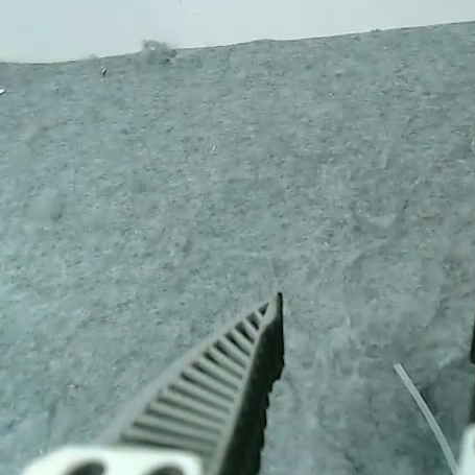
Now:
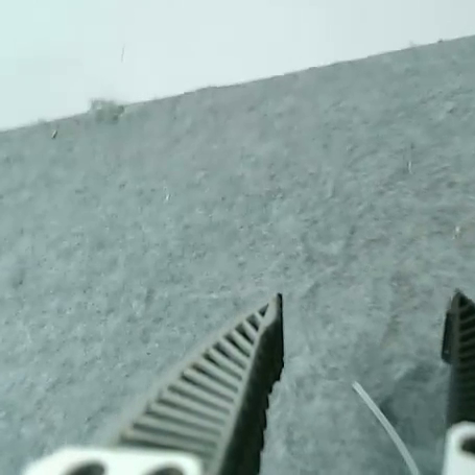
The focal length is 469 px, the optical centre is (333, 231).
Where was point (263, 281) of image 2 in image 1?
[306, 246]
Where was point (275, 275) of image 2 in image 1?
[319, 240]
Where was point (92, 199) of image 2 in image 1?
[138, 141]
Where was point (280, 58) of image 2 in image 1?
[342, 17]
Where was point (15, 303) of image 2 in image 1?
[52, 235]
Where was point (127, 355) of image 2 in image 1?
[162, 303]
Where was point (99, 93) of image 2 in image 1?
[153, 35]
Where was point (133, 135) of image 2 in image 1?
[184, 80]
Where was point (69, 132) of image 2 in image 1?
[119, 70]
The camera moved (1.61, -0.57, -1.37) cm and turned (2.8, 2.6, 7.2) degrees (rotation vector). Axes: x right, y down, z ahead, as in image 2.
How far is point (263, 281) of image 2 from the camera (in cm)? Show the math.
Match in image 1: (306, 246)
Lens distortion: small
With the camera's turn undone = (306, 246) rotated by (-2.8, -2.6, -7.2) degrees = (288, 274)
Parallax in x = 288 - 263 = 25 px
Pixels from centre = 288 - 333 = -45 px
Depth = (focal length * move right - pixels from centre * move ahead) / parallax = (469 * 1.61 - (-45) * (-1.37)) / 25 = (755.09 - 61.65) / 25 = 693.44 / 25 = 27.7 cm
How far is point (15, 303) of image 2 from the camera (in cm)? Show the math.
Match in image 1: (52, 235)
Lens distortion: small
With the camera's turn undone = (52, 235) rotated by (-2.8, -2.6, -7.2) degrees = (26, 296)
Parallax in x = 26 - 15 = 11 px
Pixels from centre = 26 - 333 = -307 px
Depth = (focal length * move right - pixels from centre * move ahead) / parallax = (469 * 1.61 - (-307) * (-1.37)) / 11 = (755.09 - 420.59) / 11 = 334.5 / 11 = 30.4 cm
